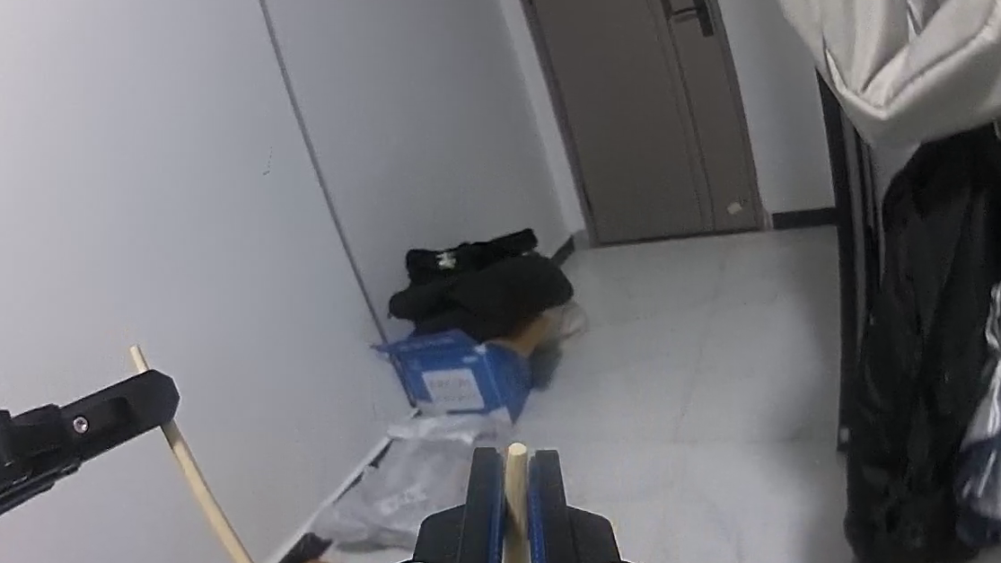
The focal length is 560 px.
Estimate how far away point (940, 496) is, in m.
0.36
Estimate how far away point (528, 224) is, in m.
2.32
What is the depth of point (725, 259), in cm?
212.7
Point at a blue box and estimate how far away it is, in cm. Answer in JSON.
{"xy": [449, 373], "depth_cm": 146.8}
